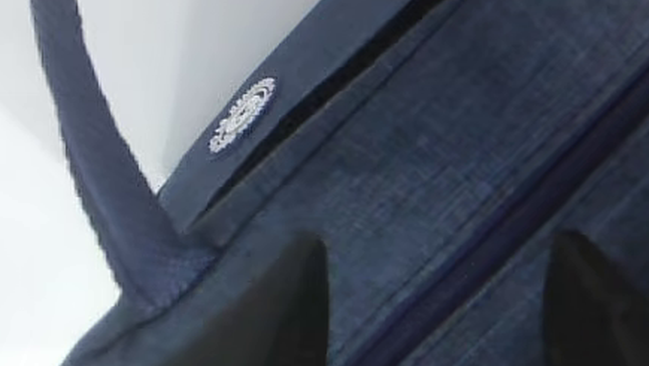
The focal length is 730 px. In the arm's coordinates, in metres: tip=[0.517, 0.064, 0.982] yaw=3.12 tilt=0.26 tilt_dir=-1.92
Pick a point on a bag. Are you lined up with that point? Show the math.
Bag: pixel (612, 36)
Going straight down, the gripper lands at: (416, 216)
Gap right in the image ≈ 0.044 m
Gap up in the image ≈ 0.042 m
Image right, in the arm's axes = (cos(yaw), sin(yaw)) = (cos(3.12), sin(3.12)) = (-1.000, 0.022)
Image up, in the arm's axes = (-sin(yaw), cos(yaw)) = (-0.022, -1.000)
Move = gap right × image right + gap up × image up = 0.044 × (-1.000, 0.022) + 0.042 × (-0.022, -1.000) = (-0.045, -0.041) m
Target = tip + move = (0.517, 0.064) + (-0.045, -0.041) = (0.472, 0.023) m
Length of the move = √((-0.045)² + (-0.041)²) = 0.061 m
Lined up (within 0.02 m)? 0.061 ≥ 0.02, so no
